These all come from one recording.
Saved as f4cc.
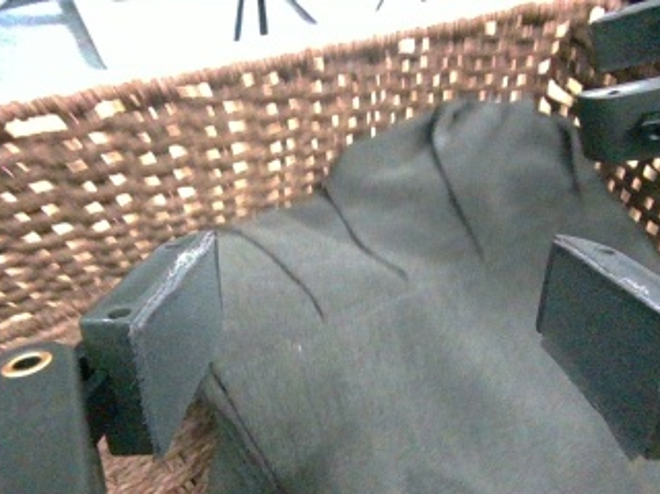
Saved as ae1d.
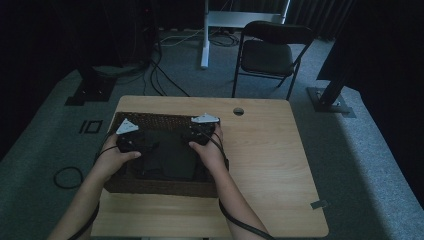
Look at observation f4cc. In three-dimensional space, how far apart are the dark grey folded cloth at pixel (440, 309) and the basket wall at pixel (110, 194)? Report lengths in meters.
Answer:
Best guess: 0.146 meters.
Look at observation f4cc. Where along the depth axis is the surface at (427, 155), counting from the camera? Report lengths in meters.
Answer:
I'd estimate 0.224 meters.
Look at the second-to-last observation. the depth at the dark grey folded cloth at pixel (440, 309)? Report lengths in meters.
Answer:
It's 0.194 meters away.
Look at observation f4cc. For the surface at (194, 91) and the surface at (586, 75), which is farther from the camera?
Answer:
The surface at (586, 75) is more distant.
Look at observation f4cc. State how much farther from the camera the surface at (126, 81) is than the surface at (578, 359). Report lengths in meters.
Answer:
The surface at (126, 81) sits 0.070 meters further back.
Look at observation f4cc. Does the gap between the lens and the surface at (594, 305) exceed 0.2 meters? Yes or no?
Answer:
no
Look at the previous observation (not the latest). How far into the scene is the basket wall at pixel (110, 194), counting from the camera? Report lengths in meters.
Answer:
0.182 meters.
